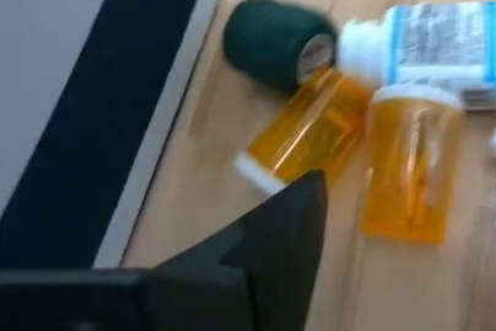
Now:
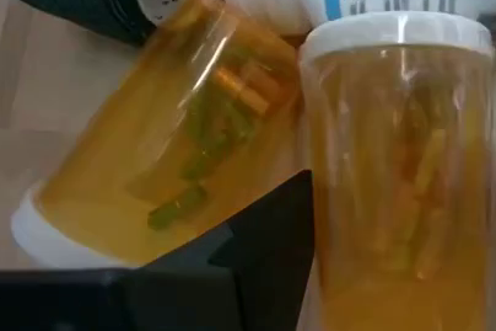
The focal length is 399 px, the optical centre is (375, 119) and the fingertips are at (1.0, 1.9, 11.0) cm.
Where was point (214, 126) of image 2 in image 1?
[321, 137]
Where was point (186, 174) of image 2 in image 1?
[304, 163]
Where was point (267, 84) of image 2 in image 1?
[351, 117]
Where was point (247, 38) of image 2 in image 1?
[346, 93]
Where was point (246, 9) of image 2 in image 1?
[348, 79]
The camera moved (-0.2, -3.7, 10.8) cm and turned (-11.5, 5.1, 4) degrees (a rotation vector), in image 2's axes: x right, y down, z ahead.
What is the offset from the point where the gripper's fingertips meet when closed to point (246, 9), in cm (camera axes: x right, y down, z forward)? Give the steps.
In image 1: (348, 79)
Lens distortion: small
Corrected for the turn = (348, 79) rotated by (11.5, -5.1, -4) degrees = (304, -2)
Disparity in x = 304 - 246 = 58 px
Pixels from centre = 304 - 375 = -71 px
Depth = (focal length * move right - pixels from centre * move ahead) / disparity = (399 * (-0.2) - (-71) * 10.8) / 58 = (-79.8 - (-766.8)) / 58 = 687 / 58 = 11.8 cm
Right of the camera = (x - centre x) * depth / focal length = (246 - 375) * 11.8 / 399 = -3.8 cm
Down from the camera = (y - centre y) * depth / focal length = (9 - 119) * 11.8 / 399 = -3.3 cm
From the fingertips = (right, down, depth) - fingertips = (-3.8, -3.3, 11.8) - (1.0, 1.9, 11.0) = (-4.8, -5.2, 0.8) cm
Between the fingers? no
